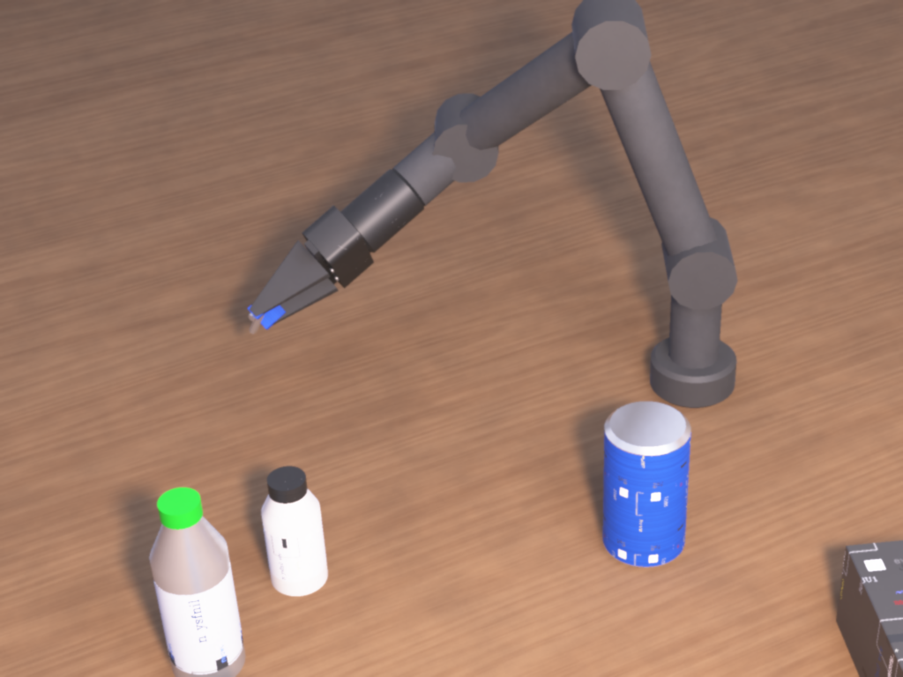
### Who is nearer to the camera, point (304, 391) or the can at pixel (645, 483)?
The can at pixel (645, 483).

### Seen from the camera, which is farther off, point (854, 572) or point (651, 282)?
Point (651, 282).

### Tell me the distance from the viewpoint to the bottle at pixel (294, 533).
Approx. 118.1 cm.

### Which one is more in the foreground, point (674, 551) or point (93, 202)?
Point (674, 551).

